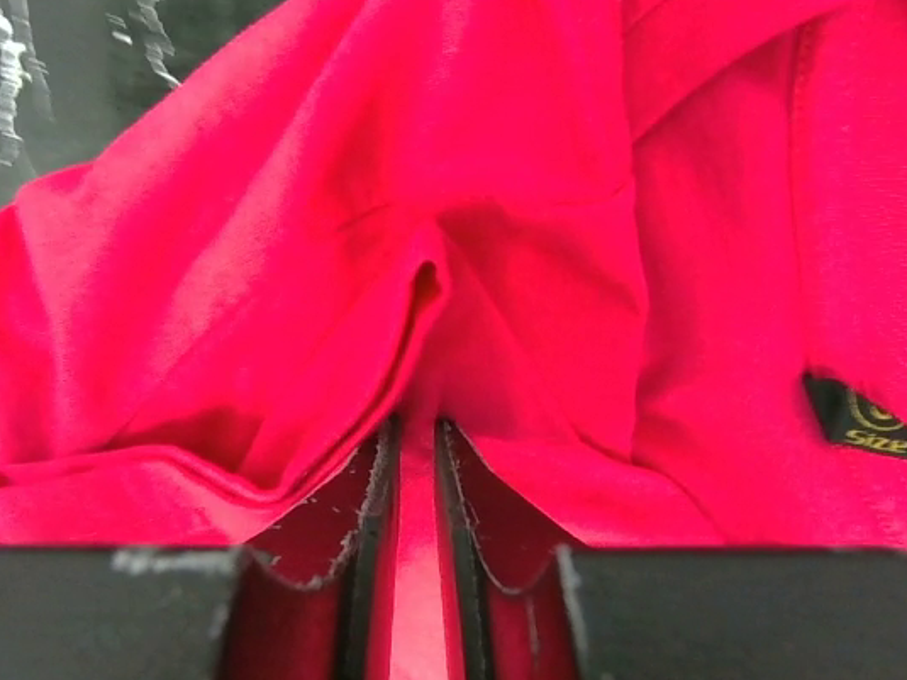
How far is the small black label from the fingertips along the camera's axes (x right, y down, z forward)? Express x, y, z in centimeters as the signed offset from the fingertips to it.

(8.9, -0.5, -1.6)

